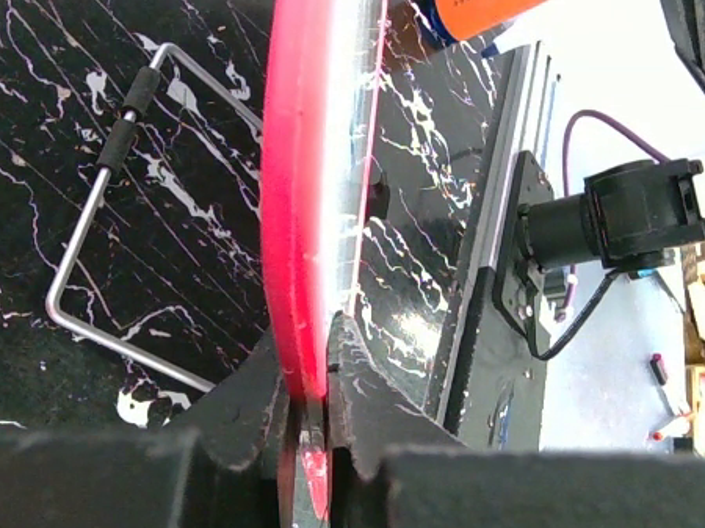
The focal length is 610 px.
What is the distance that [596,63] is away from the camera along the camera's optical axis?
788 mm

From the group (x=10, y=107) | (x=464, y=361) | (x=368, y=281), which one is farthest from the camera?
(x=464, y=361)

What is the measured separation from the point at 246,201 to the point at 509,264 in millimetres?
286

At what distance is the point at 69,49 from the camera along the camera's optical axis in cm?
26.2

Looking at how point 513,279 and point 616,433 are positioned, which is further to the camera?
point 616,433

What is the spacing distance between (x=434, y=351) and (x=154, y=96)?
0.263 meters

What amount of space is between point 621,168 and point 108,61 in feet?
1.346

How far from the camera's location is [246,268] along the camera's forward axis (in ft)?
1.051

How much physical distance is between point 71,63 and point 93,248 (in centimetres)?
8.4

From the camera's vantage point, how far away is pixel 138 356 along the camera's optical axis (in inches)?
10.30

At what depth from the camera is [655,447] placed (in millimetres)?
789

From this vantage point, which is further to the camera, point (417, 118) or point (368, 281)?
point (417, 118)

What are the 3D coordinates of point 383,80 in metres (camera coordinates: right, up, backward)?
(0.023, 0.139, -0.463)

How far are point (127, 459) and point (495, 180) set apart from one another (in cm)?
56.9

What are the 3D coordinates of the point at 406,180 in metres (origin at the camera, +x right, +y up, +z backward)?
(0.040, 0.062, -0.459)

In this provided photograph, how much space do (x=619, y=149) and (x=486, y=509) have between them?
99.3 centimetres

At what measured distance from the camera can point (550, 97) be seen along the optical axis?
29.22 inches

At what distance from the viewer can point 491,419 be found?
0.484 metres

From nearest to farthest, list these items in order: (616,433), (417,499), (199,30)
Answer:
(417,499) < (199,30) < (616,433)

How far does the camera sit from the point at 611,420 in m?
0.692

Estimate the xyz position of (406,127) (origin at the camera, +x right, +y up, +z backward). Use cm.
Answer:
(4.1, 10.6, -47.4)

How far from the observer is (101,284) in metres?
0.254

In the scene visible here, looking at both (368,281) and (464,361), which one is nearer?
(368,281)
